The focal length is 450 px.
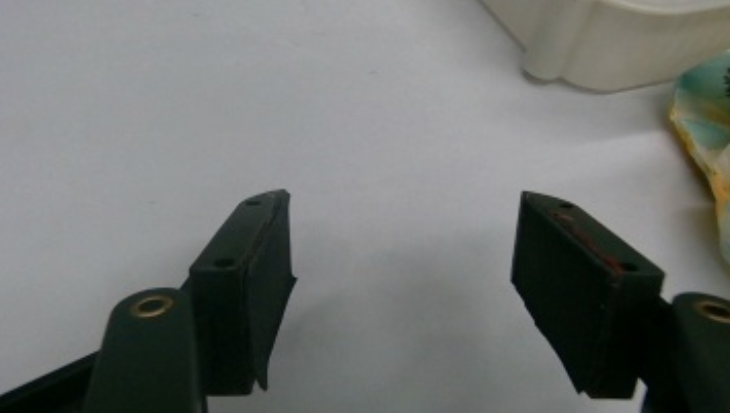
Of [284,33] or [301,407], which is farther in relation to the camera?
[284,33]

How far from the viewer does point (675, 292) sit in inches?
5.00

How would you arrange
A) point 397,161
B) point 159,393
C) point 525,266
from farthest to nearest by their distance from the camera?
point 397,161 > point 525,266 > point 159,393

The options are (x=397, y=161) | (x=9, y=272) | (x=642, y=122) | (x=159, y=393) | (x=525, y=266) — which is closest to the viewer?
(x=159, y=393)

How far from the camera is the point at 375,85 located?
170mm

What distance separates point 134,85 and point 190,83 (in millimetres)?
19

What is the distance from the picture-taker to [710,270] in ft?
0.44

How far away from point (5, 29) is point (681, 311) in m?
0.23

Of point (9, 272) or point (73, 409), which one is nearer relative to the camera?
point (73, 409)

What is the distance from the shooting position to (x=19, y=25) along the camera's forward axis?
0.17 metres

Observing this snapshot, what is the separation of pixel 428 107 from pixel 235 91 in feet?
0.23

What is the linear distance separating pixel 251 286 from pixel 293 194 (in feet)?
0.23

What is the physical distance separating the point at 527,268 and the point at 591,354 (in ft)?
0.08

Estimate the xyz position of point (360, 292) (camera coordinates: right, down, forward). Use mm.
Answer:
(-1, 23, 120)

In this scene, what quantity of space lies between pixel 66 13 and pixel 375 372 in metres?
0.19

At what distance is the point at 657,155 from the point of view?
6.30 inches

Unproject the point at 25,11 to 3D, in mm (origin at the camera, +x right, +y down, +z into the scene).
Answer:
(-140, -81, 180)

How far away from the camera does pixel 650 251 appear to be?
0.14 meters

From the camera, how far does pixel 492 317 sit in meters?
0.12

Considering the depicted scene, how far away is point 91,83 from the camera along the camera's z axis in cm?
15.9

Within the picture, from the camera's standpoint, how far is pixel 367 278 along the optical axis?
0.401 ft

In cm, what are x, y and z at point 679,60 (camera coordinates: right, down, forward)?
(12.2, -5.7, 17.2)

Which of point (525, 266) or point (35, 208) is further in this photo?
point (35, 208)
